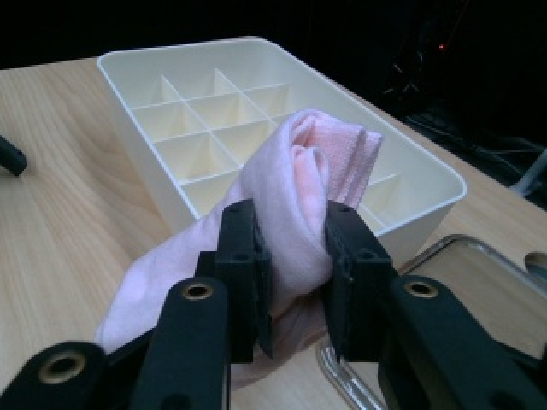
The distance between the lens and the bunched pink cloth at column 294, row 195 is four inches.
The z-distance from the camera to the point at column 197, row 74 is sixteen inches.
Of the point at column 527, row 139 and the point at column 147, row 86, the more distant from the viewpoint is the point at column 527, row 139.
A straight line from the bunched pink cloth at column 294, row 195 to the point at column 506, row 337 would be ten inches long.
